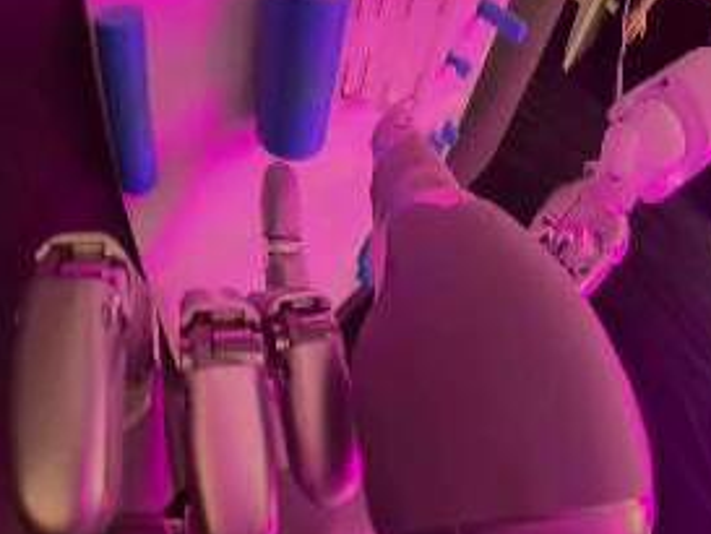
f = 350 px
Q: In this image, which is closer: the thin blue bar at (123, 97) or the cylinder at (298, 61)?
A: Pretty sure it's the thin blue bar.
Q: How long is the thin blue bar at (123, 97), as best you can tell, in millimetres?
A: Best guess, 52 mm.
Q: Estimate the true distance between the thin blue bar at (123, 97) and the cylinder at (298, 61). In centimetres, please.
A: Close to 6 cm.
